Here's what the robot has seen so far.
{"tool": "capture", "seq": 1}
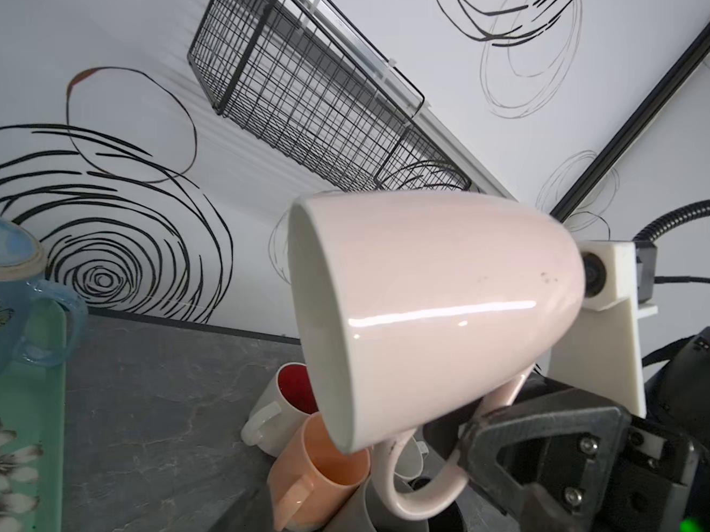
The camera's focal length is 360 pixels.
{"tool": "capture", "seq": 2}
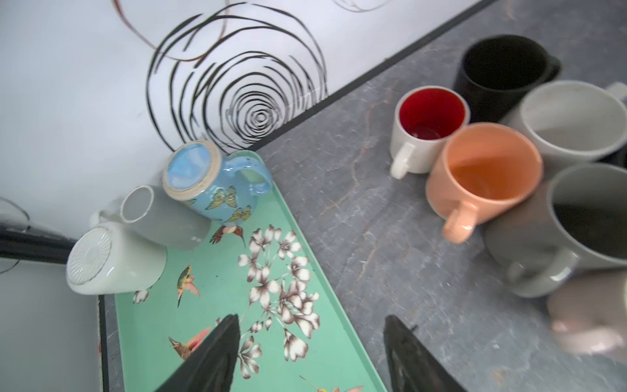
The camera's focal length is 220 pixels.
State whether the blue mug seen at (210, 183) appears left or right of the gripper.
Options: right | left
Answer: left
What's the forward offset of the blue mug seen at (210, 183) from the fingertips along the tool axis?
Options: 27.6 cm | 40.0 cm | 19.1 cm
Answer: 19.1 cm
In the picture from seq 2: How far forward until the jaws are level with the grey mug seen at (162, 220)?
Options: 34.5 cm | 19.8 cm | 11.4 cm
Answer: 19.8 cm
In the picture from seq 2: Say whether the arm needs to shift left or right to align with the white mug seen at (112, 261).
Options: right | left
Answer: left
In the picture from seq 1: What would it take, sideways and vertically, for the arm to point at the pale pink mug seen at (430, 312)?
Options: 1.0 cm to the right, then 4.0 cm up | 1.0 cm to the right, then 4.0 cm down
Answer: 1.0 cm to the right, then 4.0 cm up
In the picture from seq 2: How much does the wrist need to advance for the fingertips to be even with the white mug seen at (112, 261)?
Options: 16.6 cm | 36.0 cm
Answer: 16.6 cm
